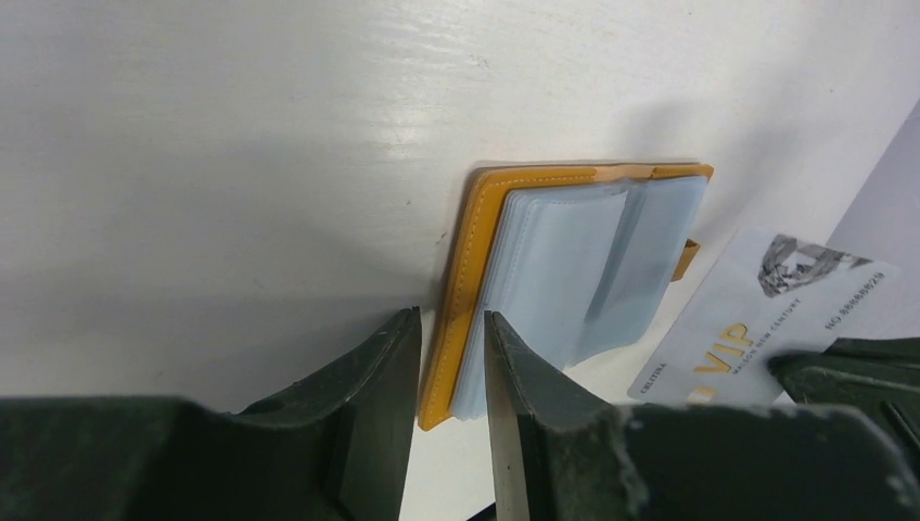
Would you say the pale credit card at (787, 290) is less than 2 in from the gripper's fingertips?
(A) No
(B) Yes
A
